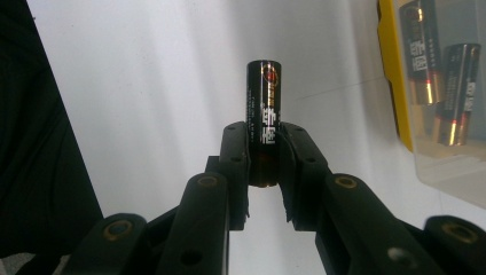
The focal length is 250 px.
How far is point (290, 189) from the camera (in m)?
0.081
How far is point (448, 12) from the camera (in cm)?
10.6
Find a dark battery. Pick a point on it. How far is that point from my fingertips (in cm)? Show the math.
Where the fingertips would meet: at (262, 151), depth ≈ 11.2 cm
Dark battery: at (264, 70), depth ≈ 8.0 cm
Ahead = object depth − fingertip depth = 8.0 − 11.2 = -3.2 cm
Right of the fingertips ≈ -0.2 cm
Down from the fingertips ≈ -2.8 cm
Total distance = √(ahead² + right² + down²) = √((-3.2)² + (-0.2)² + (-2.8)²) = 4.3 cm
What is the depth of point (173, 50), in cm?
22.8
